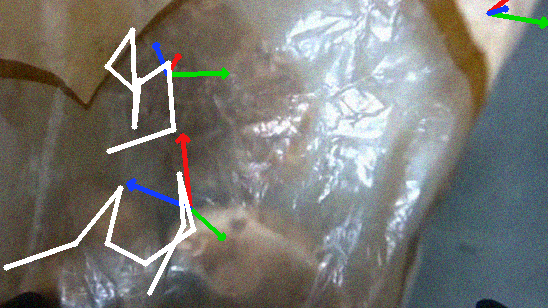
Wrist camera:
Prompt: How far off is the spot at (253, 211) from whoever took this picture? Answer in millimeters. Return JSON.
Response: {"answer_mm": 97}

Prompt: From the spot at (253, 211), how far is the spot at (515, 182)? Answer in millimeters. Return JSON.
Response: {"answer_mm": 73}

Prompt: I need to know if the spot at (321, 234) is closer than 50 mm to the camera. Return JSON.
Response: {"answer": false}

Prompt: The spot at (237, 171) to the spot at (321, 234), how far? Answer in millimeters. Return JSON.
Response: {"answer_mm": 24}

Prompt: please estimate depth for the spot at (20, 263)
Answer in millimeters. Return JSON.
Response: {"answer_mm": 92}

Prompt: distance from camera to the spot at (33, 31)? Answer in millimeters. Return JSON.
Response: {"answer_mm": 101}

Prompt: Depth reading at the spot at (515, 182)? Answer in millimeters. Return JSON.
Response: {"answer_mm": 118}

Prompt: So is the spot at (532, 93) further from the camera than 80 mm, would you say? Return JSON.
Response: {"answer": true}

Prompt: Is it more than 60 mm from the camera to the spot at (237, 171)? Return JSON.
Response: {"answer": true}

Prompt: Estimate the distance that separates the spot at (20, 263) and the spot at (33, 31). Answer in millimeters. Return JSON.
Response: {"answer_mm": 54}

